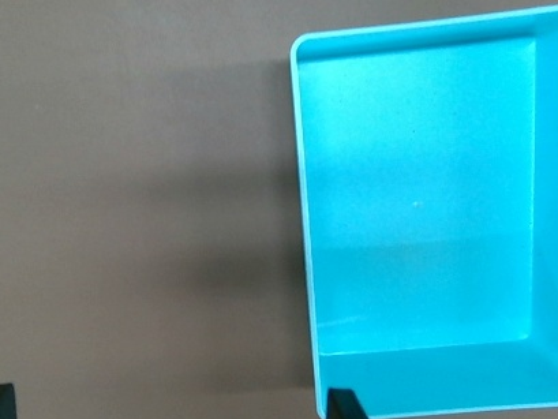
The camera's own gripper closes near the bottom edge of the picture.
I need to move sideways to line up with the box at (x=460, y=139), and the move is 25 cm right.
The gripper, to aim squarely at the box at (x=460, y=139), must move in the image up.
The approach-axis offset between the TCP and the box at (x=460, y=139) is 34 cm.
